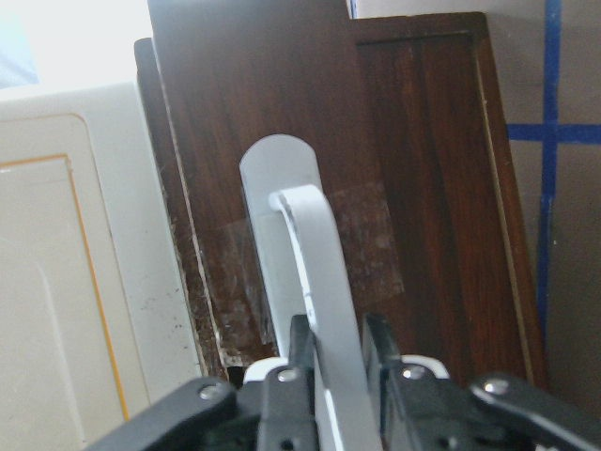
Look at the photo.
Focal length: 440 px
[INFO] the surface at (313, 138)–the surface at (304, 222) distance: 6.7 cm
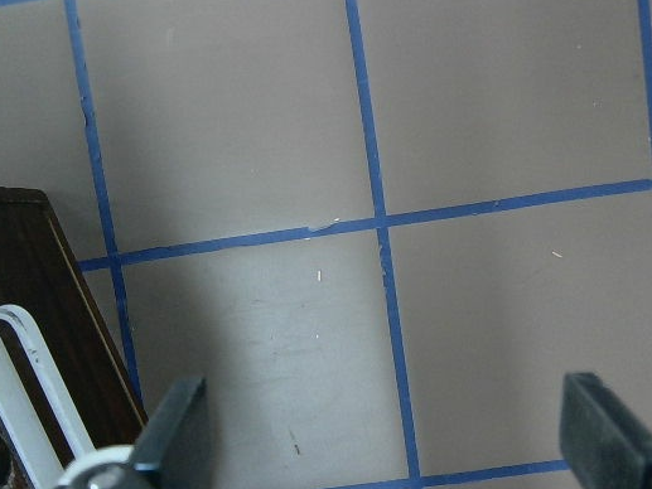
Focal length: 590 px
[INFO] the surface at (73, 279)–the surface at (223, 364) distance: 14.5 cm
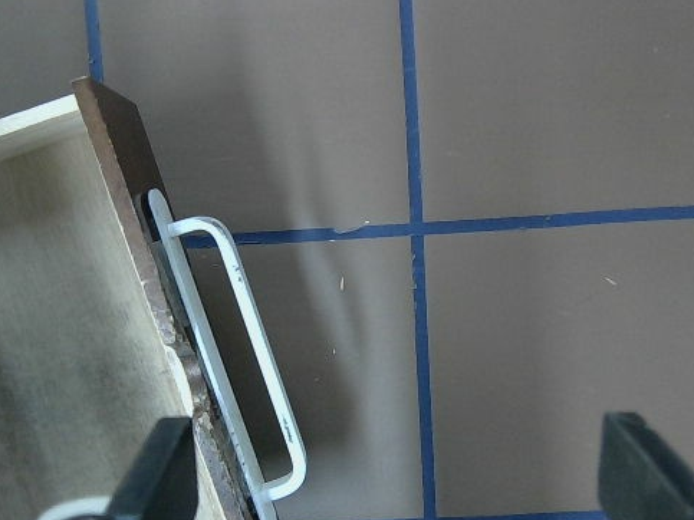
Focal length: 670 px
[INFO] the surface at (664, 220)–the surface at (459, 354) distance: 18.2 cm
